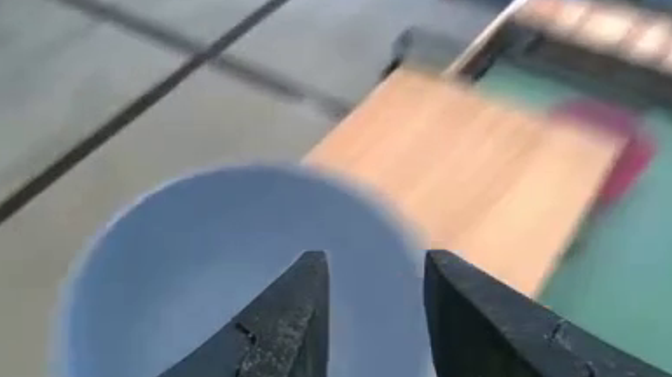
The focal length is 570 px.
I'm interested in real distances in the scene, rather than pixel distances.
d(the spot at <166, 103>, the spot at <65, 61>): 0.6m.
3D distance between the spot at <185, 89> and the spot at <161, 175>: 0.4m.
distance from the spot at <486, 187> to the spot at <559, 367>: 0.4m.
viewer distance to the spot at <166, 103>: 2.0m.
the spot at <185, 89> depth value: 2.1m.
